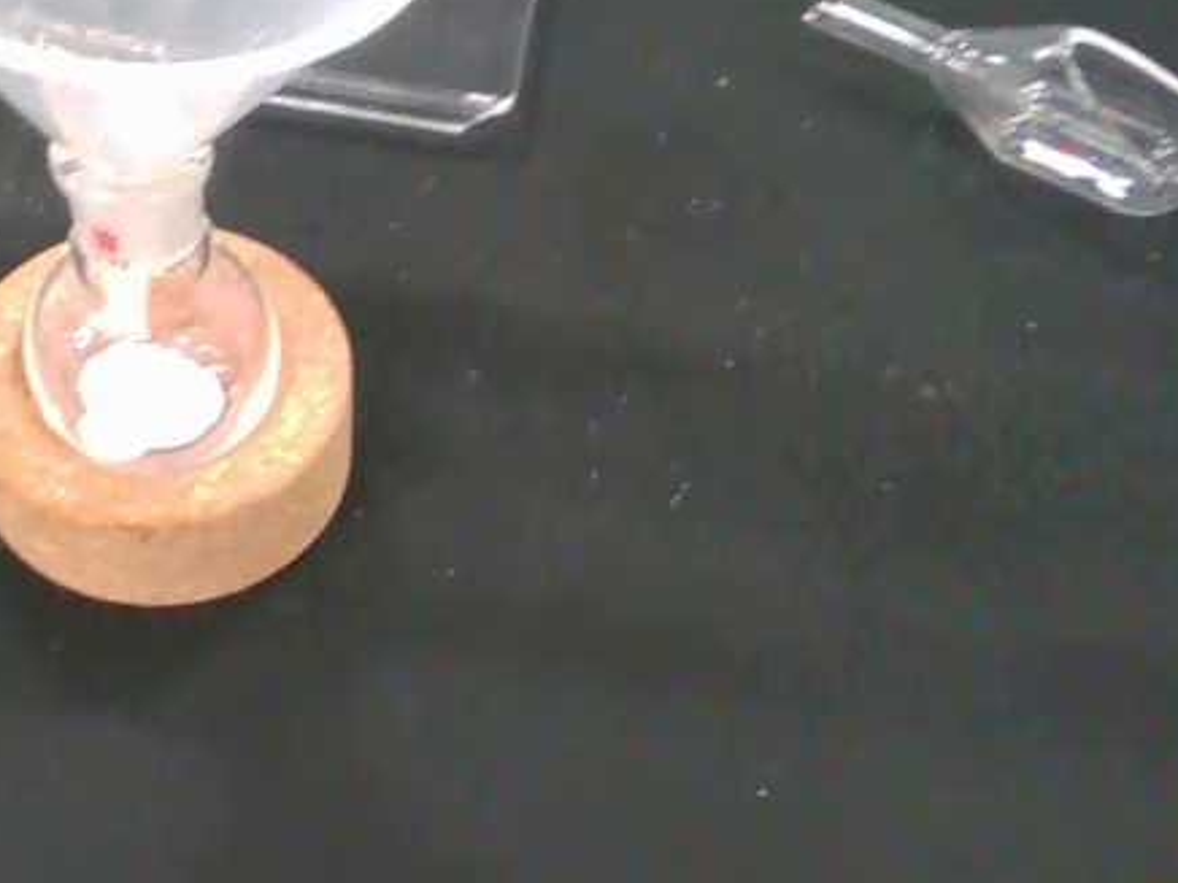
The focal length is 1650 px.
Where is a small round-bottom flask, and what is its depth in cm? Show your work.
Pixel: (147, 328)
Edge pixels: (31, 311), (271, 311)
Size in pixels = 271 − 31 = 240 px
Physical size ≈ 4.6 cm
Depth = focal length × physical size / size in pixels = 1650 × 4.6 / 240 = 31.6 cm
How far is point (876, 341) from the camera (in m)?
0.38
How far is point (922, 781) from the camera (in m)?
0.32
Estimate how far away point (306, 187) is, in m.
0.40
